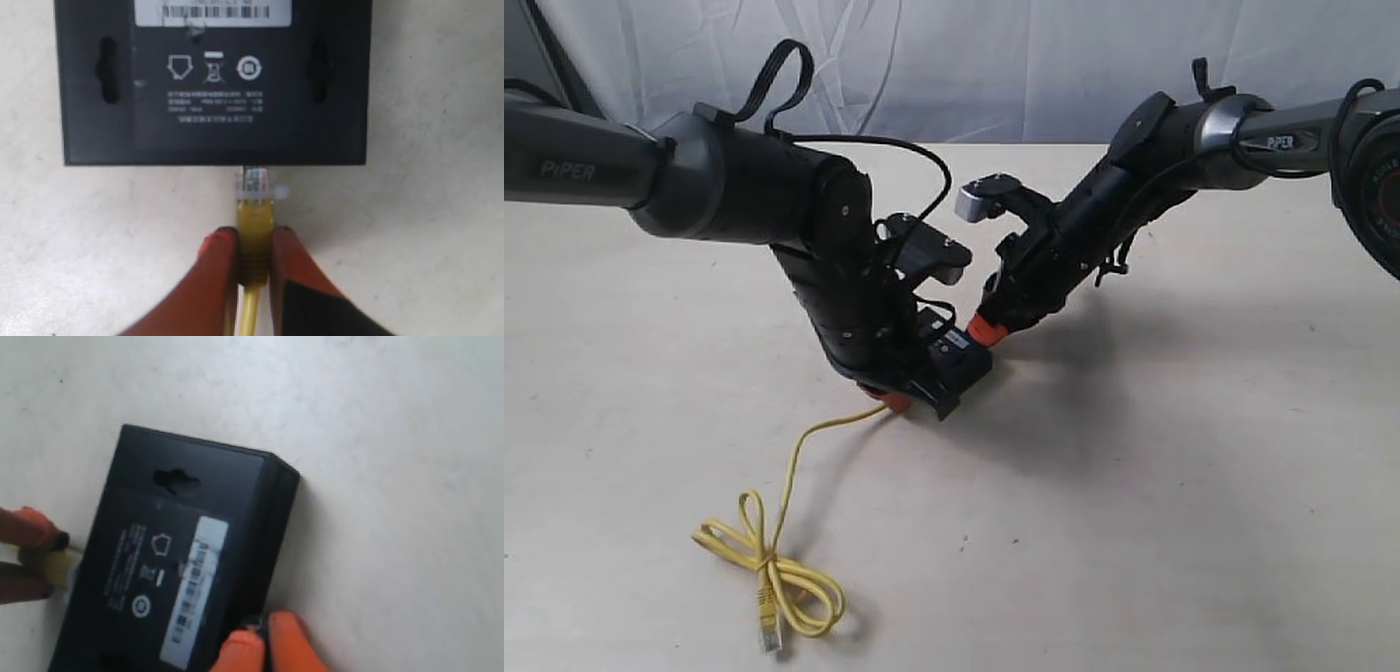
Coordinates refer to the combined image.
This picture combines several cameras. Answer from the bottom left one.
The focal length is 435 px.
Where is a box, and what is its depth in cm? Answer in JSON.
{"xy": [174, 584], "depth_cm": 11.2}
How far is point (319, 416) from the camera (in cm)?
12.8
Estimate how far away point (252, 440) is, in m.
0.14
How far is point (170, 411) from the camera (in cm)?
15.1
